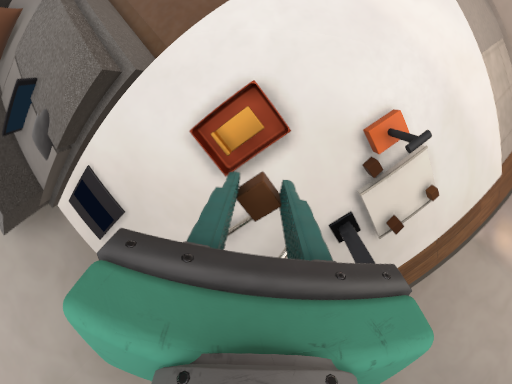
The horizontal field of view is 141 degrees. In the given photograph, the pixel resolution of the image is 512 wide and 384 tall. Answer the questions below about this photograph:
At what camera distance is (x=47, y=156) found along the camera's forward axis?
0.711 meters

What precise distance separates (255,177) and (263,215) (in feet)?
0.121

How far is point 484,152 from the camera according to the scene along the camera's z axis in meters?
0.384

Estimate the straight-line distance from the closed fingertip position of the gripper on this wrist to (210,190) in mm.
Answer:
288

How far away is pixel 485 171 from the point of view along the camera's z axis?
1.340 ft

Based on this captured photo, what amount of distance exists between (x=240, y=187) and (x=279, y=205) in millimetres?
43

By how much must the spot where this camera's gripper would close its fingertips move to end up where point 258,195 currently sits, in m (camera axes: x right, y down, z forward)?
(-0.002, 0.008, -0.029)

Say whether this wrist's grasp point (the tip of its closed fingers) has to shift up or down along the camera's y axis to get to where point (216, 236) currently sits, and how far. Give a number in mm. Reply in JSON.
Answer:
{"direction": "down", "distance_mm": 28}

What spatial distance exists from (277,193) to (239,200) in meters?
0.039

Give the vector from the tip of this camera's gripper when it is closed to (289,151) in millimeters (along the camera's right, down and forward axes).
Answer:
(67, -81, 223)

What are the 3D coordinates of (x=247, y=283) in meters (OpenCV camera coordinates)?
(-0.003, 0.030, 0.064)

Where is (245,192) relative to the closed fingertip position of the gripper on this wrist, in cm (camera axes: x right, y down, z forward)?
(-1.3, 0.5, -2.9)

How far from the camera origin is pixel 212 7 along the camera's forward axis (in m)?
0.826

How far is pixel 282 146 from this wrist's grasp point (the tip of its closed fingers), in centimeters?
24.3

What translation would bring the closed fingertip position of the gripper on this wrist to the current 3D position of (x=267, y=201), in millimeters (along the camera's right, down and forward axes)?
(6, 13, -27)

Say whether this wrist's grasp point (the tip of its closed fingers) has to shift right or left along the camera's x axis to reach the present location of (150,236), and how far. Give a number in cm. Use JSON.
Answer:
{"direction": "left", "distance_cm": 4.7}

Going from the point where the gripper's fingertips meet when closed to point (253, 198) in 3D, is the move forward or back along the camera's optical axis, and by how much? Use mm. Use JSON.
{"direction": "back", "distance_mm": 28}

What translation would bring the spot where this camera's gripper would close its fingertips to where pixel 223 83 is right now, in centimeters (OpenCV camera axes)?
(-7.0, -21.5, 17.0)

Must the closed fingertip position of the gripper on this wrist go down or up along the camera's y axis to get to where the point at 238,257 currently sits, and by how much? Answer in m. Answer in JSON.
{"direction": "down", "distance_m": 0.030}

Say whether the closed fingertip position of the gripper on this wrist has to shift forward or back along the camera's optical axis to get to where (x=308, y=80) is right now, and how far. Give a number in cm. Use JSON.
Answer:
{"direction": "forward", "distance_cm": 16.1}
